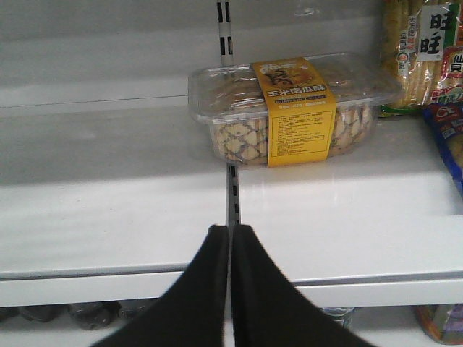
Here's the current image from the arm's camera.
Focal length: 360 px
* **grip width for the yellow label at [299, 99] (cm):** 7.2
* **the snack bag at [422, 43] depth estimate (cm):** 47.0
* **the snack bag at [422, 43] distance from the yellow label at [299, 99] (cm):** 21.1
